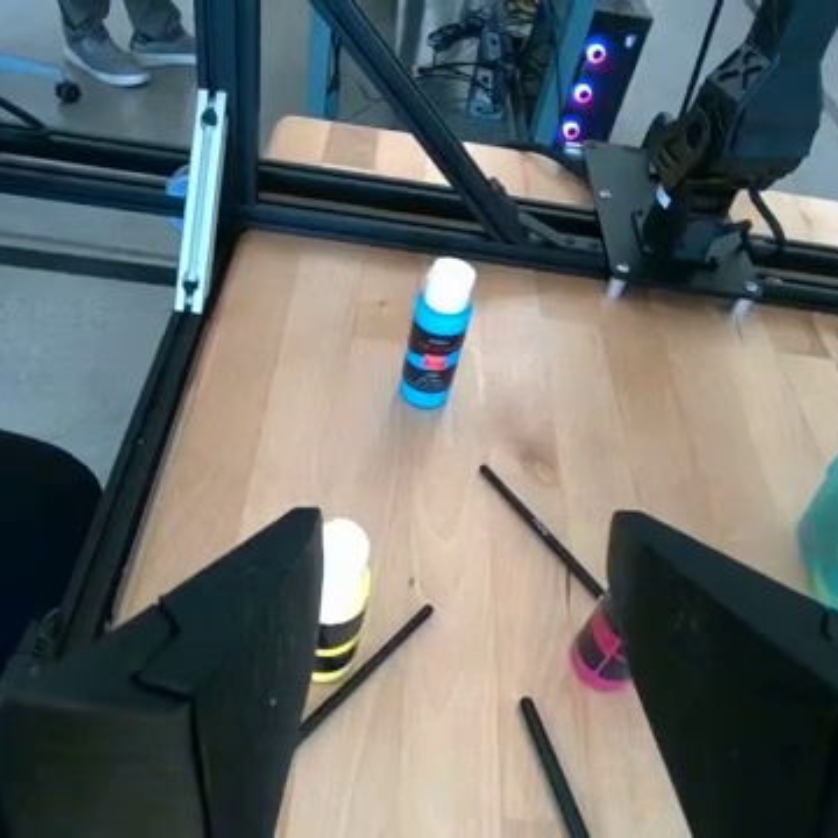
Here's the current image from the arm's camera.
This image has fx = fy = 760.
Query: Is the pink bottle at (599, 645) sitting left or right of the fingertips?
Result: right
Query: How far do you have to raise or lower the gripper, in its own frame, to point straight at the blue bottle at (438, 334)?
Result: down: 0.058 metres
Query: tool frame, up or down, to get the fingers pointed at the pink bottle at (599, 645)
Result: down
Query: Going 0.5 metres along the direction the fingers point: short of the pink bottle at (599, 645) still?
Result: no
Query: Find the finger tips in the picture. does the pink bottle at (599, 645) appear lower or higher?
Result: lower
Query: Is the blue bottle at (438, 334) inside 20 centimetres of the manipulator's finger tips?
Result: no
